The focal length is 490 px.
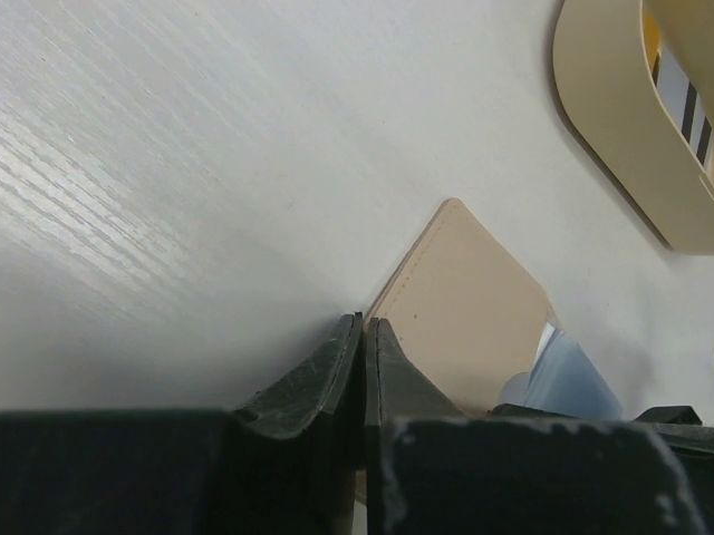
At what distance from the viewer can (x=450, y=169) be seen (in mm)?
179

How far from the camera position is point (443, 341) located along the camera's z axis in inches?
6.78

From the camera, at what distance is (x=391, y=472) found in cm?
3.1

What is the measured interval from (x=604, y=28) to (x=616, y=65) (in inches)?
0.66

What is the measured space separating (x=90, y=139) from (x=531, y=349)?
173mm

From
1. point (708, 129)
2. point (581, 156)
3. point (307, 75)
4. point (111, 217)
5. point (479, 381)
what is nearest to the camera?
point (111, 217)

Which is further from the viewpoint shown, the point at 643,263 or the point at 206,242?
the point at 643,263

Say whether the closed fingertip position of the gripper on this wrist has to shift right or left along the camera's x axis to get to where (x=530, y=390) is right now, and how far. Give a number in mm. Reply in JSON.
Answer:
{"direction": "right", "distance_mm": 70}

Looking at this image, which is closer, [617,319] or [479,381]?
[479,381]

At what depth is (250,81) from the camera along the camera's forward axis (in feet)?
0.448

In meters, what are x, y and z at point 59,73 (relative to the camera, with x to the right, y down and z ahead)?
(-0.067, -0.044, 0.112)

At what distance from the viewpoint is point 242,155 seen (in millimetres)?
135

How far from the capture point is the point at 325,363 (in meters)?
0.102

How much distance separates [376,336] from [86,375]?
68 mm

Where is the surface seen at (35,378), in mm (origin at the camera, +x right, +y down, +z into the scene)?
(-70, 24, 108)

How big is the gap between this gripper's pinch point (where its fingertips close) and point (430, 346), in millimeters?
31

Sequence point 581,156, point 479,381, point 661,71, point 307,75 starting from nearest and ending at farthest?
point 307,75 → point 479,381 → point 581,156 → point 661,71

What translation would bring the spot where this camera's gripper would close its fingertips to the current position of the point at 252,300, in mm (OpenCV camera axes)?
(-32, -9, -13)

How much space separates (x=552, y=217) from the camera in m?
0.214

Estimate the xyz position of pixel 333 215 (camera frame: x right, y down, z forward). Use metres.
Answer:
(-0.007, -0.016, 0.151)

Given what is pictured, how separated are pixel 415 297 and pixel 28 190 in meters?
0.111

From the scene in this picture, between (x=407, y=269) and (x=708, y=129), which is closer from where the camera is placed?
(x=407, y=269)

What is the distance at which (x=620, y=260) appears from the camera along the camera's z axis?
0.815 ft

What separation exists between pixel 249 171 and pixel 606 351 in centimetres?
20.1

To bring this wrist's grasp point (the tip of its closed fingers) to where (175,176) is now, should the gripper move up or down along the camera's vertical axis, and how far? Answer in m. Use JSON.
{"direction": "up", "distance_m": 0.041}

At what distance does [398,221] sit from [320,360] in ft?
0.241

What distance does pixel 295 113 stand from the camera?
0.144 metres
